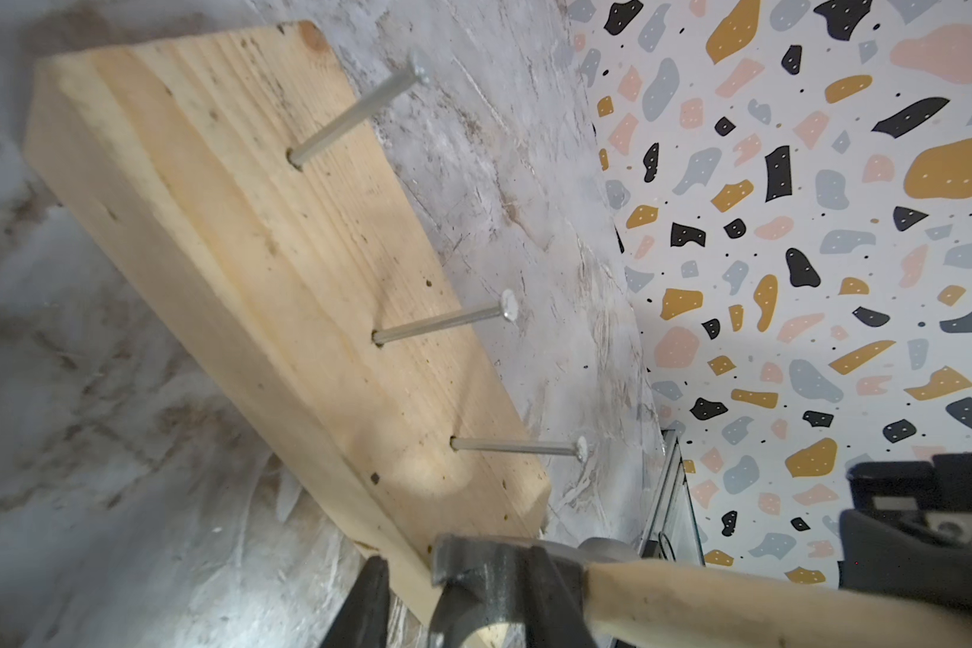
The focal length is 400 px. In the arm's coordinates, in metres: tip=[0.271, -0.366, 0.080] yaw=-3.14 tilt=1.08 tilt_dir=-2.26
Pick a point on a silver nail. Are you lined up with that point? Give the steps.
Silver nail: at (463, 445)
Spot straight below the gripper: (298, 546)
Error right in the picture ~ 0.036 m
Error up in the picture ~ 0.031 m
Picture right, in the arm's axes = (cos(yaw), sin(yaw)) = (cos(-3.14), sin(-3.14)) = (-1.000, -0.002)
Picture up, in the arm's axes = (-sin(yaw), cos(yaw)) = (0.002, -1.000)
Move = error right * picture right + error up * picture up = 0.036 * (-1.000, -0.002) + 0.031 * (0.002, -1.000) = (-0.036, -0.031) m
Goal = tip + move = (0.271, -0.366) + (-0.036, -0.031) = (0.235, -0.397) m
Length of the move = sqrt((-0.036)**2 + (-0.031)**2) = 0.048 m
Lined up (within 0.02 m)? 0.048 >= 0.02, so no
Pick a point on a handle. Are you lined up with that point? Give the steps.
Handle: at (783, 635)
Spot straight below the gripper: (298, 546)
Error right in the picture ~ 0.043 m
Error up in the picture ~ -0.010 m
Picture right, in the arm's axes = (cos(yaw), sin(yaw)) = (cos(-3.14), sin(-3.14)) = (-1.000, -0.002)
Picture up, in the arm's axes = (-sin(yaw), cos(yaw)) = (0.002, -1.000)
Move = error right * picture right + error up * picture up = 0.043 * (-1.000, -0.002) + (-0.010) * (0.002, -1.000) = (-0.043, 0.010) m
Goal = tip + move = (0.271, -0.366) + (-0.043, 0.010) = (0.228, -0.356) m
Length of the move = sqrt((-0.043)**2 + 0.010**2) = 0.044 m
Lined up (within 0.02 m)? 0.044 >= 0.02, so no
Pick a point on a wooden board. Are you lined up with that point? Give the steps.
Wooden board: at (273, 259)
Spot straight below the gripper: (298, 546)
Error right in the picture ~ -0.039 m
Error up in the picture ~ 0.070 m
Picture right, in the arm's axes = (cos(yaw), sin(yaw)) = (cos(-3.14), sin(-3.14)) = (-1.000, -0.002)
Picture up, in the arm's axes = (-sin(yaw), cos(yaw)) = (0.002, -1.000)
Move = error right * picture right + error up * picture up = -0.039 * (-1.000, -0.002) + 0.070 * (0.002, -1.000) = (0.039, -0.070) m
Goal = tip + move = (0.271, -0.366) + (0.039, -0.070) = (0.310, -0.436) m
Length of the move = sqrt(0.039**2 + (-0.070)**2) = 0.080 m
Lined up (within 0.02 m)? 0.080 >= 0.02, so no
